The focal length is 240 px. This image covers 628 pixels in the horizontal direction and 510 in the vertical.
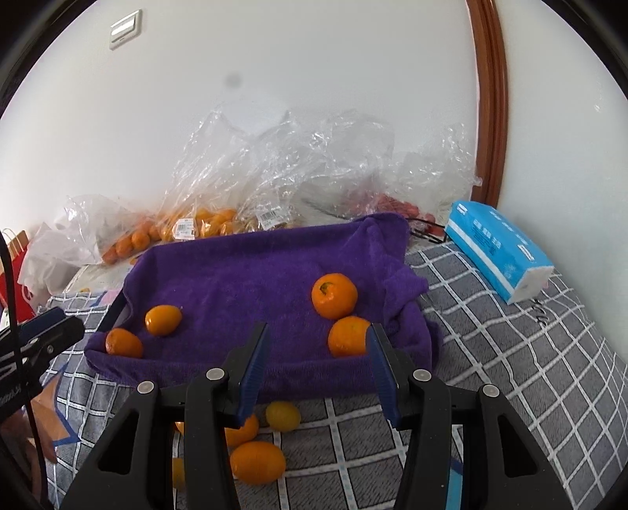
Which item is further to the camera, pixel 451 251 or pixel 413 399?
pixel 451 251

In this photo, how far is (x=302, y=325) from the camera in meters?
0.223

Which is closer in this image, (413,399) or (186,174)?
(413,399)

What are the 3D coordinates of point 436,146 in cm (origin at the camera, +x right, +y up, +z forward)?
(21.2, 21.8, 35.9)

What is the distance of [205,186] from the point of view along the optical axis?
14.31 inches

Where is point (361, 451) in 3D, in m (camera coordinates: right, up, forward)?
(0.029, -0.126, 0.128)

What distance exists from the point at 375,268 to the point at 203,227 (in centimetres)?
27.4

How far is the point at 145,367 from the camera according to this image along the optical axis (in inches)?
5.83

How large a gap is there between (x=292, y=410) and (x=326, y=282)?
4.45 inches

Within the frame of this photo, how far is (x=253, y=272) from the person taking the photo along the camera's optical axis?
29.4 centimetres

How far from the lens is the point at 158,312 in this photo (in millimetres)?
203

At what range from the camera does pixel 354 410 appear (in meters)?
0.155

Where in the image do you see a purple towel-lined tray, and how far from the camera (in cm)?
(243, 275), 29.2 cm

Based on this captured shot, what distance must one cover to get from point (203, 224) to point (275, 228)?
122 millimetres

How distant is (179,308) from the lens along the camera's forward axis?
24.4 cm

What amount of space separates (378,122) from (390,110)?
21.5 centimetres

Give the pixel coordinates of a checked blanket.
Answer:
[510, 353]

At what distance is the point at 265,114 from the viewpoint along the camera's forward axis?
0.371m

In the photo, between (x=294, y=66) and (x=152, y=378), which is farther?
(x=294, y=66)
